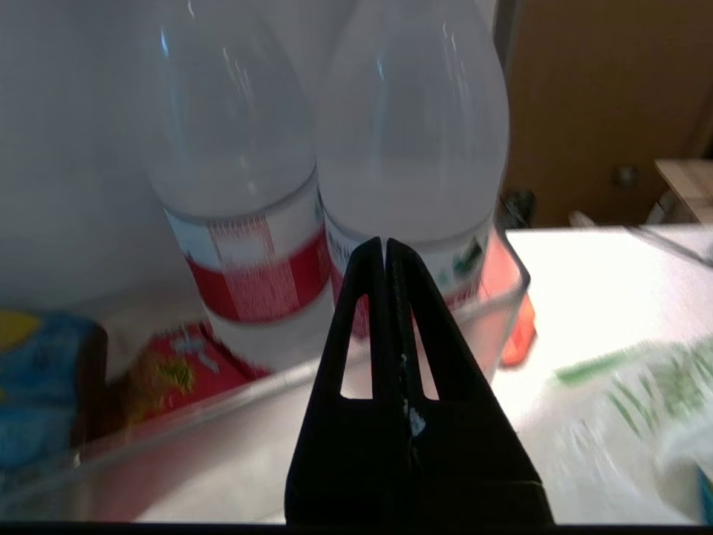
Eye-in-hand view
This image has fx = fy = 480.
Question: How far is the point at [679, 453] from where the picture was taken? [cm] Tell me briefly.
Answer: Depth: 47.3 cm.

Question: Check which of the point at [659, 368] and the point at [68, 434] is farther from the camera. Tell me briefly.
Answer: It would be the point at [659, 368].

Question: What is the depth value of the point at [576, 496]? [cm] Tell me briefly.
Answer: I'd estimate 41.1 cm.

Question: The point at [705, 374] closer than 100 cm to the lens? True or false?
Answer: True

